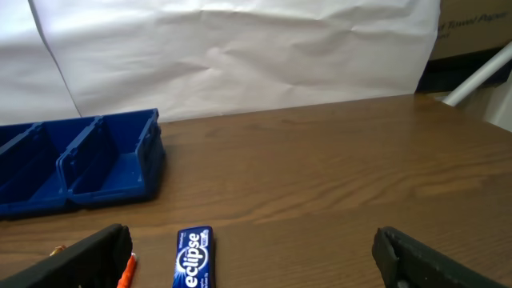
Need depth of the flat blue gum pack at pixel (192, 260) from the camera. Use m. 0.259 m
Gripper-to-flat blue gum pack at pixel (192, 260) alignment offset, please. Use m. Left: 0.064 m, down: 0.149 m
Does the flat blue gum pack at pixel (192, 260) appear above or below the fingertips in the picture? Below
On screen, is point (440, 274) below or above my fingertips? Below
